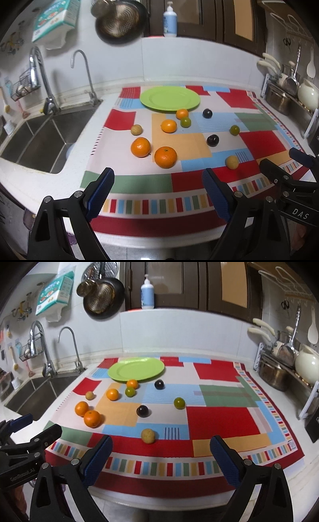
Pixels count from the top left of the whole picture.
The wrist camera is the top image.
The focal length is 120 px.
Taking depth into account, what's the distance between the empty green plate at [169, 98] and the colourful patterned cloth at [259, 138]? roughly 33.9 cm
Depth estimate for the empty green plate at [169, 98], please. roughly 43.8 cm
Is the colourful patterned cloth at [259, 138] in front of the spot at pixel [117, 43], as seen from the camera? yes
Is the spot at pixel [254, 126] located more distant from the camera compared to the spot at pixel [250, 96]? no
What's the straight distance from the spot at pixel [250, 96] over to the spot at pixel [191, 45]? roughly 40.6 cm
